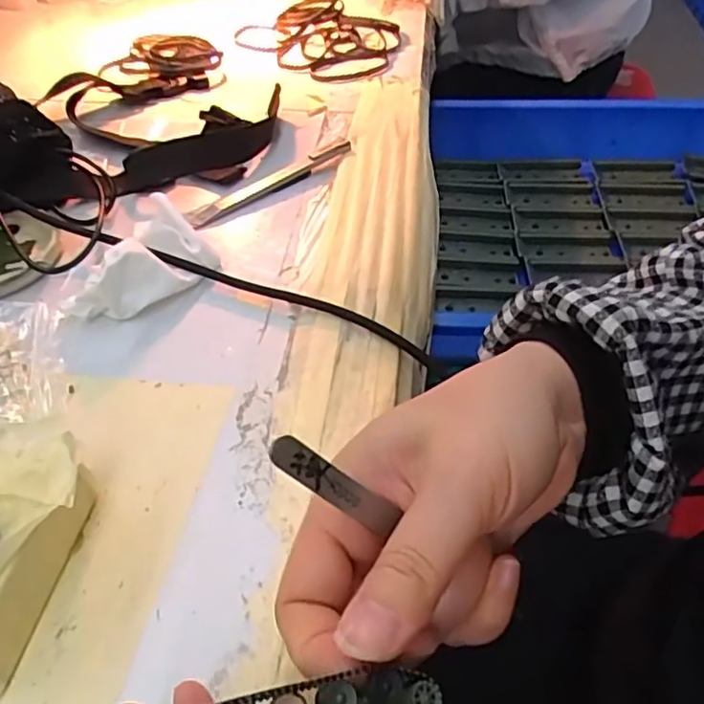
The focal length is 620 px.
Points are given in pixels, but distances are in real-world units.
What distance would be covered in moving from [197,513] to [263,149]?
11.19 inches

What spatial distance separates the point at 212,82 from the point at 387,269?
0.30 meters

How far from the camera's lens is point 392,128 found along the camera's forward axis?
47.3 centimetres

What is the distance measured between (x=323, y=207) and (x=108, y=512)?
234 millimetres

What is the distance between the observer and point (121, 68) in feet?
1.80

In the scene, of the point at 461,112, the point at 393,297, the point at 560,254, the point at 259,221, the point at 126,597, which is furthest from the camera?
the point at 461,112

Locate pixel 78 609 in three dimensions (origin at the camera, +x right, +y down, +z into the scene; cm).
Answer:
(-10.1, 9.5, 23.0)

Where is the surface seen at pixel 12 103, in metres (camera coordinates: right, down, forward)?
(-0.210, -0.154, 0.387)

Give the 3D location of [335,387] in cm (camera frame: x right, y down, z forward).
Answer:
(-0.8, 1.7, 30.1)

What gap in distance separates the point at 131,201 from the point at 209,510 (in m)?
0.24

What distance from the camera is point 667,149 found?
2.399 feet

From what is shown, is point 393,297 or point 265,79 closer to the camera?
point 393,297

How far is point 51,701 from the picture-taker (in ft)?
0.69

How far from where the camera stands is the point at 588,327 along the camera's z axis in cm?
22.5

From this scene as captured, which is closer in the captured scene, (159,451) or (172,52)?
(159,451)

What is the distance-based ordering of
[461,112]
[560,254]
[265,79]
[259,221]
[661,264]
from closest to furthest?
[661,264] → [259,221] → [265,79] → [560,254] → [461,112]

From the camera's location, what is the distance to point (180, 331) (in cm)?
32.9

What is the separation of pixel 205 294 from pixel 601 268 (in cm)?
41.8

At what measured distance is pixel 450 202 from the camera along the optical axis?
0.69 metres

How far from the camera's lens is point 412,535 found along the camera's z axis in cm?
17.2

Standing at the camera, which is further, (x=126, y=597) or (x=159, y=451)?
(x=159, y=451)

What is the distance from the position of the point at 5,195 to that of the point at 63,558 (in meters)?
0.24

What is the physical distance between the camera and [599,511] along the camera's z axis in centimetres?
24.2
